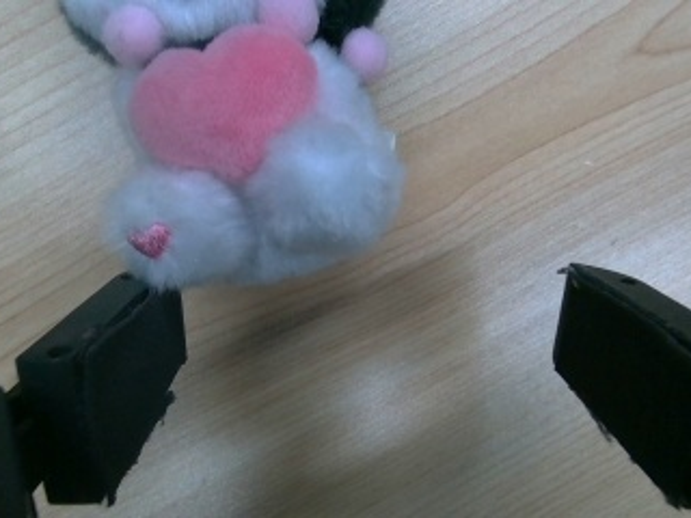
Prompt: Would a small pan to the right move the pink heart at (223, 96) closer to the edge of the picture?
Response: Yes.

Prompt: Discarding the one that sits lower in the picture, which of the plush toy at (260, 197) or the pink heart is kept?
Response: The pink heart.

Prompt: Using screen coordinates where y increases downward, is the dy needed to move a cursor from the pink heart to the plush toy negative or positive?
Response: Positive.

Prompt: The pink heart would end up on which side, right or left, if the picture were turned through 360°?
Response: Left.

